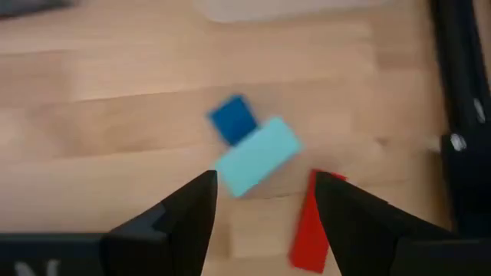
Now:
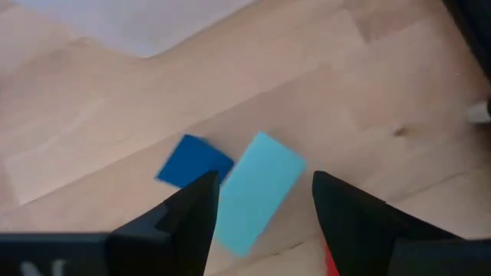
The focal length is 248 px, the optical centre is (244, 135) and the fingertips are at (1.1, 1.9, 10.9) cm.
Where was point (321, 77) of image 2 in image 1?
[336, 85]
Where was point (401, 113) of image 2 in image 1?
[382, 129]
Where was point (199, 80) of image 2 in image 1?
[249, 54]
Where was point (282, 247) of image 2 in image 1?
[272, 194]
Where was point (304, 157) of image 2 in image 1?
[301, 141]
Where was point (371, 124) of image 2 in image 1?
[359, 130]
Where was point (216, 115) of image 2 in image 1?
[254, 84]
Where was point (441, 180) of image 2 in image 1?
[395, 180]
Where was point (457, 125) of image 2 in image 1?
[417, 148]
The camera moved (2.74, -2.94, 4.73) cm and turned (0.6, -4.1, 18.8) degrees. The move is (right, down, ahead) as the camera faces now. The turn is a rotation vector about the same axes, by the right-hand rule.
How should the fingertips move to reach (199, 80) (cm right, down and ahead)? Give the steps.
In image 1: (249, 54)
Lens distortion: small
Without the rotation = (249, 54) rotated by (-0.6, 4.1, -18.8) degrees = (241, 57)
Shift in x = 241 - 199 = 42 px
Pixels from centre = 241 - 244 = -3 px
Depth = (focal length × move right - pixels from centre × move ahead) / shift = (248 × 2.74 - (-3) × 4.73) / 42 = (679.52 - (-14.19)) / 42 = 693.71 / 42 = 16.5 cm
Right of the camera = (x - centre x) × depth / focal length = (199 - 244) × 16.5 / 248 = -3.0 cm
Down from the camera = (y - centre y) × depth / focal length = (80 - 135) × 16.5 / 248 = -3.7 cm
Offset = (right, down, depth) - fingertips = (-3.0, -3.7, 16.5) - (1.1, 1.9, 10.9) = (-4.1, -5.6, 5.6) cm
Would closing now pinch that exact spot? no
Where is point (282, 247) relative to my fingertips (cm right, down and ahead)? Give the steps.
In image 1: (272, 194)
Lens distortion: small
Without the rotation = (272, 194) rotated by (-0.6, 4.1, -18.8) degrees = (308, 182)
Shift in y = 182 - 247 = -65 px
Pixels from centre = 182 - 135 = 47 px
Depth = (focal length × move down - pixels from centre × move ahead) / shift = (248 × (-2.94) - 47 × 4.73) / (-65) = (-729.12 - 222.31) / (-65) = -951.43 / (-65) = 14.6 cm
Right of the camera = (x - centre x) × depth / focal length = (282 - 244) × 14.6 / 248 = 2.2 cm
Down from the camera = (y - centre y) × depth / focal length = (247 - 135) × 14.6 / 248 = 6.6 cm
Offset = (right, down, depth) - fingertips = (2.2, 6.6, 14.6) - (1.1, 1.9, 10.9) = (1.1, 4.7, 3.7) cm
Would closing now pinch that exact spot? no
